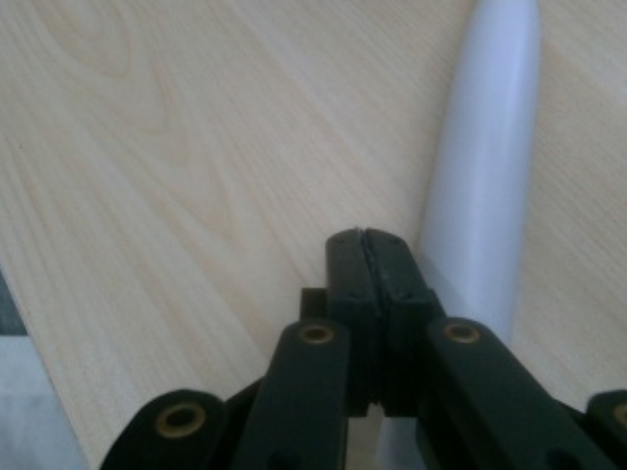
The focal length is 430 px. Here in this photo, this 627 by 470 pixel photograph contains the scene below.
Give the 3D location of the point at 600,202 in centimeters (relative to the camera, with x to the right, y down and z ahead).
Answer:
(8.7, -1.0, 12.6)

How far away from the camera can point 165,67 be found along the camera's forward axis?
0.502 ft

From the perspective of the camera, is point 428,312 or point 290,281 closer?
point 428,312

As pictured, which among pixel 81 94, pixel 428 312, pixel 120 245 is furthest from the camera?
pixel 81 94

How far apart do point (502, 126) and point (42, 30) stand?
16.9 centimetres

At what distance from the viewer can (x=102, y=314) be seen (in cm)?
12.3

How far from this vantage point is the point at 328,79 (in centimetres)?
14.7

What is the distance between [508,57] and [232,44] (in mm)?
94

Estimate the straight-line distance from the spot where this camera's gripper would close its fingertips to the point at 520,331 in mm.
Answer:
49

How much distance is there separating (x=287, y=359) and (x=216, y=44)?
0.429 feet

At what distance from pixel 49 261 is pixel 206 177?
0.174 feet

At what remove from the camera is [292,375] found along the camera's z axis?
0.061 metres

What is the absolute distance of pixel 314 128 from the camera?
141 mm

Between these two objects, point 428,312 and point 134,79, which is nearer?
point 428,312

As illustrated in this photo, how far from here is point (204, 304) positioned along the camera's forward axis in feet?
0.400

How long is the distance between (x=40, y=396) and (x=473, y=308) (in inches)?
8.32

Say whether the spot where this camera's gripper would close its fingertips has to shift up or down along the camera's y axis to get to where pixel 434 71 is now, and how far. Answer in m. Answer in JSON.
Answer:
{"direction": "up", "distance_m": 0.063}

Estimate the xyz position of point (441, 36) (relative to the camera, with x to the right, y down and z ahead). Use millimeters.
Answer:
(46, -71, 151)

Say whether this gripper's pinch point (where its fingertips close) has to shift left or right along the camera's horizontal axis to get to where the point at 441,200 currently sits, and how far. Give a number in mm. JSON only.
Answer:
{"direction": "right", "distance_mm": 23}

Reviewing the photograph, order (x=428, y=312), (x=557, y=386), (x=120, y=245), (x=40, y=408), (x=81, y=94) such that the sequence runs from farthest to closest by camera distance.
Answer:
(x=40, y=408), (x=81, y=94), (x=120, y=245), (x=557, y=386), (x=428, y=312)

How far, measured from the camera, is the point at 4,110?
0.150 meters

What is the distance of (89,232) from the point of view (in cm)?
13.2

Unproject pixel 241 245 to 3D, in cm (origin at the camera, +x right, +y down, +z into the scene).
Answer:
(-2.1, 0.3, 12.7)

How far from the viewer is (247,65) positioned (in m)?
0.151

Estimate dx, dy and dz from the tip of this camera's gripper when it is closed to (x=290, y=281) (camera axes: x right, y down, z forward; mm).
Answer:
(-18, 7, 11)

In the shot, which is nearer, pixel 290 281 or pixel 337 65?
pixel 290 281

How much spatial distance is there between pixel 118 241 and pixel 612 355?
0.143 metres
